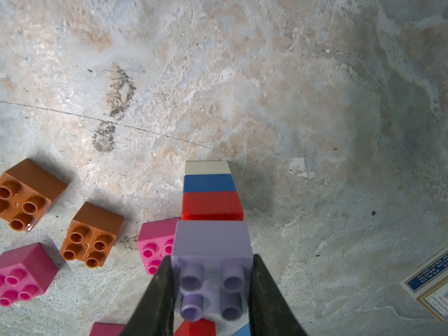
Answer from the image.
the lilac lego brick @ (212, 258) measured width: 1.2 in.
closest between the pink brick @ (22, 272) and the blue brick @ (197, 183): The blue brick.
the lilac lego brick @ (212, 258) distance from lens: 3.2 in.
